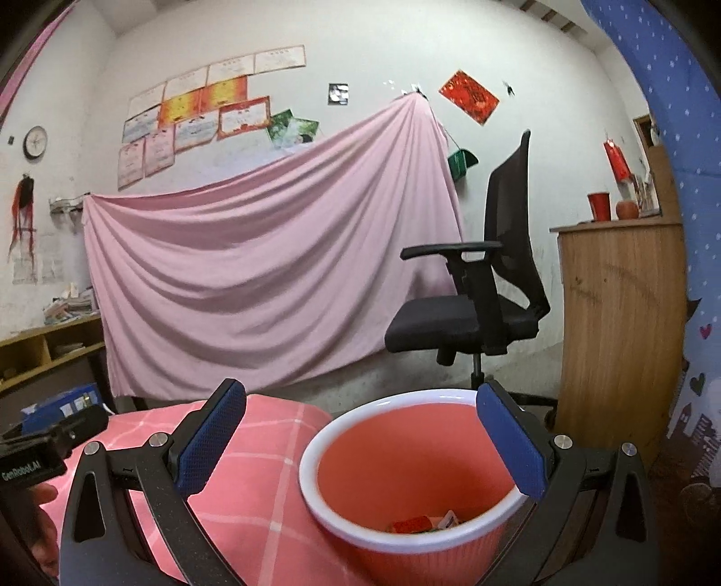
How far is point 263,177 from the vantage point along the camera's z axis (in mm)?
1047

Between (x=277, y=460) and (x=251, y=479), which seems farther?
(x=277, y=460)

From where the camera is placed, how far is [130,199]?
914mm

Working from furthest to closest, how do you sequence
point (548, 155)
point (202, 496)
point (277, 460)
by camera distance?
point (548, 155) → point (277, 460) → point (202, 496)

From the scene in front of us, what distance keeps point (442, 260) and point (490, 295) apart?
2.092 feet

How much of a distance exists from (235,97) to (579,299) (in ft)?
5.34

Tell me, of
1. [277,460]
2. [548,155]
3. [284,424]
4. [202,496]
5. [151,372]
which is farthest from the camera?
[548,155]

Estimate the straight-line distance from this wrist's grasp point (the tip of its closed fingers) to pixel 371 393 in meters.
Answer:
1.20

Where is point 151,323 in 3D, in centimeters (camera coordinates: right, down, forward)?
(-93.0, 10.5, 98.5)

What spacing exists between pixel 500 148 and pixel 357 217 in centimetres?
95.0

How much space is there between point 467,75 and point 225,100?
1.39 meters

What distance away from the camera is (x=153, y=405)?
1.08m

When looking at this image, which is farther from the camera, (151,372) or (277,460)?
(151,372)

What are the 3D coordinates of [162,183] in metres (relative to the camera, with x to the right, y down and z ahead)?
(-0.956, -0.572, 1.010)

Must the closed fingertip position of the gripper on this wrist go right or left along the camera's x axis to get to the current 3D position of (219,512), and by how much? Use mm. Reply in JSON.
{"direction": "left", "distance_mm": 123}

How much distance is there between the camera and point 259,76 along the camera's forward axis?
1.02 meters

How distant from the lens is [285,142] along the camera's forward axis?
108.6cm

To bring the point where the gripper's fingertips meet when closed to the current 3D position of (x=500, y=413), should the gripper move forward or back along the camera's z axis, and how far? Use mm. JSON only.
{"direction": "back", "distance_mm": 45}

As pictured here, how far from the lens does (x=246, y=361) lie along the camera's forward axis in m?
1.08

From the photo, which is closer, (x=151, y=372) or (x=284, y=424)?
(x=284, y=424)

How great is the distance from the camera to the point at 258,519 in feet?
0.55

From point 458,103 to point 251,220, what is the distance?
1.26 meters

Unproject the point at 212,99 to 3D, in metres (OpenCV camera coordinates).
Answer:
(-0.756, -1.039, 0.995)

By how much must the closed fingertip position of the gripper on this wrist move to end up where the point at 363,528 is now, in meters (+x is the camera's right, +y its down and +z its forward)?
(0.003, 0.149, 0.039)

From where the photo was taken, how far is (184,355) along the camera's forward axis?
1032 millimetres

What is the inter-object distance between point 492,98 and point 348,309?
1.53 meters

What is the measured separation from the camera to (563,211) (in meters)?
1.32
